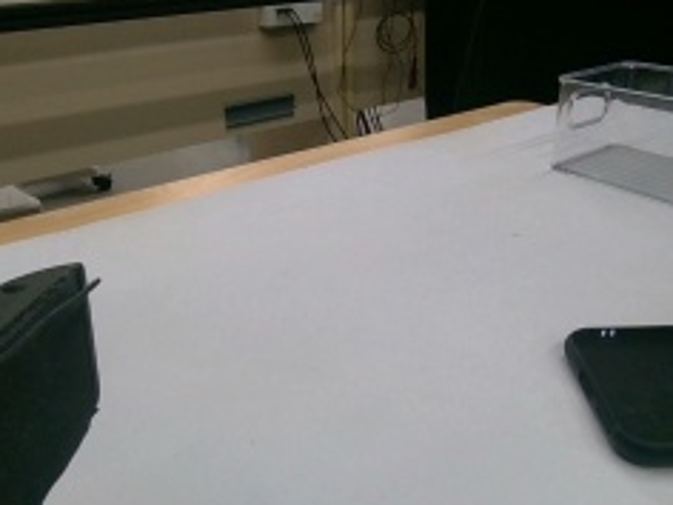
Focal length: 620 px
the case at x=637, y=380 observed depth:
10.2 in
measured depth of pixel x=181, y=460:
9.2 in
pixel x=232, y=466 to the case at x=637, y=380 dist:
6.6 in
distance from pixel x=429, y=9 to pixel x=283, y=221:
52.0 in
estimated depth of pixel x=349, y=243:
15.6 in
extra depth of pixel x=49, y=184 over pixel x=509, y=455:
74.9 in
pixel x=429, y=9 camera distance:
62.1 in
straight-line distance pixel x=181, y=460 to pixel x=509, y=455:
4.8 in
